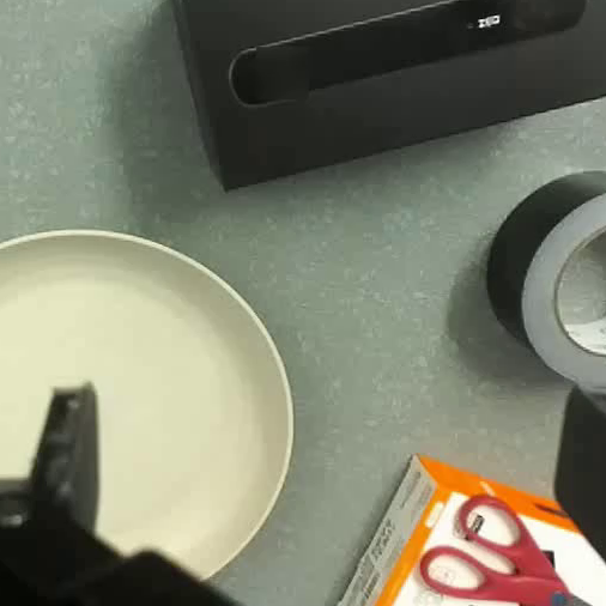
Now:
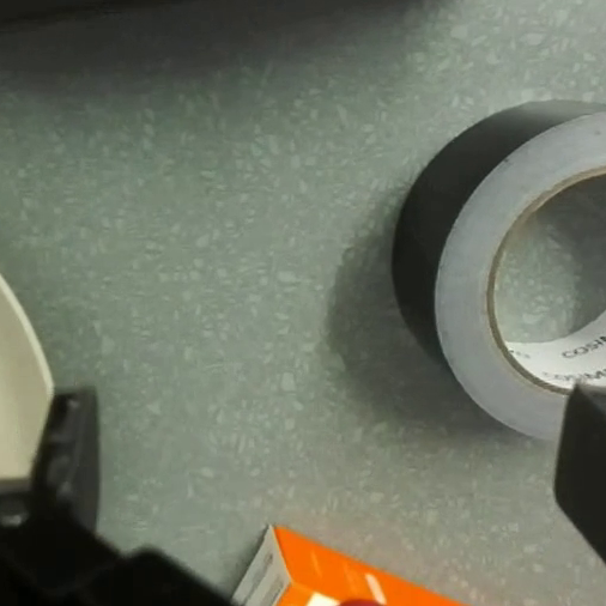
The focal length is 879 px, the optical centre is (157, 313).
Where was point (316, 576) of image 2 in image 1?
[451, 482]
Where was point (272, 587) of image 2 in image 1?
[423, 492]
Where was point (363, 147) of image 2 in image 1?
[465, 210]
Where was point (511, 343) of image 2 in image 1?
[568, 326]
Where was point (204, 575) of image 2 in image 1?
[368, 492]
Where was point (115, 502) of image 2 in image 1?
[309, 446]
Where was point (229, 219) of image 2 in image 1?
[380, 261]
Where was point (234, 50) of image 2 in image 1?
[381, 158]
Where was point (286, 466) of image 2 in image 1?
[421, 416]
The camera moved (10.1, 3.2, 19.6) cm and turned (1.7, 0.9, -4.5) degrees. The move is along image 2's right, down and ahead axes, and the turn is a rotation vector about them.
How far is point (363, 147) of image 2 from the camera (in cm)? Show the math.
Same point in image 1: (465, 210)
Lens distortion: small
Without the rotation = (465, 210) rotated by (-1.7, -0.9, 4.5) degrees = (455, 261)
Disparity in y = 261 − 147 = 114 px
Pixels from centre = 261 − 313 = -52 px
Depth = (focal length × move down − pixels from centre × move ahead) ÷ disparity = (879 × 3.2 − (-52) × 19.6) ÷ 114 = (2812.8 − (-1019.2)) ÷ 114 = 3832 ÷ 114 = 33.6 cm
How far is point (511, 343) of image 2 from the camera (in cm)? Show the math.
Same point in image 1: (568, 326)
Lens distortion: small
Without the rotation = (568, 326) rotated by (-1.7, -0.9, 4.5) degrees = (549, 383)
Disparity in y = 383 − 343 = 40 px
Pixels from centre = 383 − 313 = 70 px
Depth = (focal length × move down − pixels from centre × move ahead) ÷ disparity = (879 × 3.2 − 70 × 19.6) ÷ 40 = (2812.8 − 1372) ÷ 40 = 1440.8 ÷ 40 = 36.0 cm
